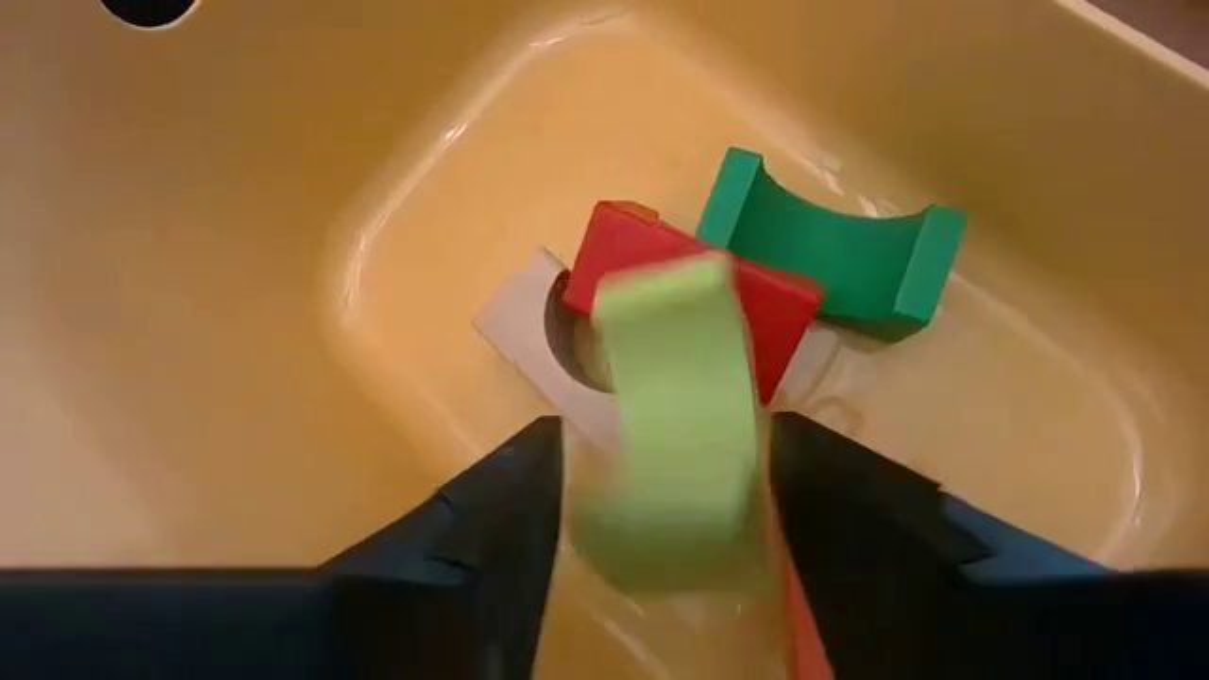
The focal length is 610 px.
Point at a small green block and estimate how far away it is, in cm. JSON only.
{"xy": [875, 257], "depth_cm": 15.5}
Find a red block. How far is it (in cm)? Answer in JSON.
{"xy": [631, 238], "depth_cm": 14.8}
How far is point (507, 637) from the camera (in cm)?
7.0
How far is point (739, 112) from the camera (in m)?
0.186
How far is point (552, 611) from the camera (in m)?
0.173
